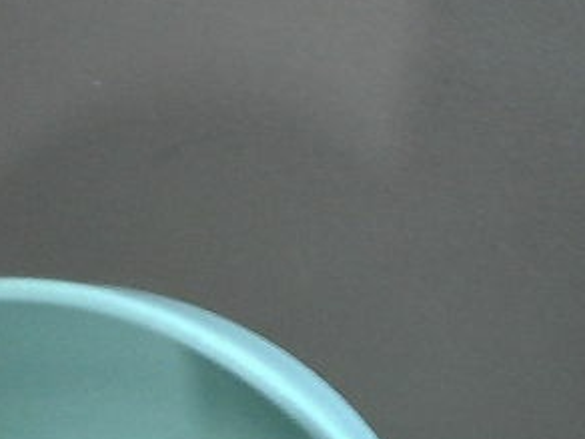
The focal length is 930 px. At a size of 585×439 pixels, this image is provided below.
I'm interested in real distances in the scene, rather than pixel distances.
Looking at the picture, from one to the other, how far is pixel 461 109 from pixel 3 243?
4.39 inches

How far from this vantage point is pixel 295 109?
8.00 inches

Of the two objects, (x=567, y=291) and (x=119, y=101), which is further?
(x=119, y=101)

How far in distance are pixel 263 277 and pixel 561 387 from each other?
6.9 centimetres

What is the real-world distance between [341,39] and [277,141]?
0.087 ft

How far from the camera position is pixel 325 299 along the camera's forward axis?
0.204 m

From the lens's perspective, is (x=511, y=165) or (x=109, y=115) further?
(x=109, y=115)

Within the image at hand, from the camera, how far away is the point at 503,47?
0.190m

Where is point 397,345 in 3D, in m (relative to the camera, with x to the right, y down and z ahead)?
(0.023, 0.027, 0.201)

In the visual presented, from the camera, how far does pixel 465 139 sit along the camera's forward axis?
0.635 ft

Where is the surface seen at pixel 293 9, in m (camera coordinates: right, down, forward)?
(0.000, -0.046, 0.202)

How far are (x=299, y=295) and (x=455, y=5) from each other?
72 millimetres

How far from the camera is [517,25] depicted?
0.189 m

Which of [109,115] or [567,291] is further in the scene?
[109,115]

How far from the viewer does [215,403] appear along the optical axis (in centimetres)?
19.0

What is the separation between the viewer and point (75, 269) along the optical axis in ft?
0.721

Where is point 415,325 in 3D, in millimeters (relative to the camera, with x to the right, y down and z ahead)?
(27, 23, 199)

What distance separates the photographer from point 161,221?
0.213 m

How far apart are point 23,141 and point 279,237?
0.065m

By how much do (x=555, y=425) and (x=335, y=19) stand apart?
99 millimetres

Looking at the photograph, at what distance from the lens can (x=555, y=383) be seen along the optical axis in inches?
7.55
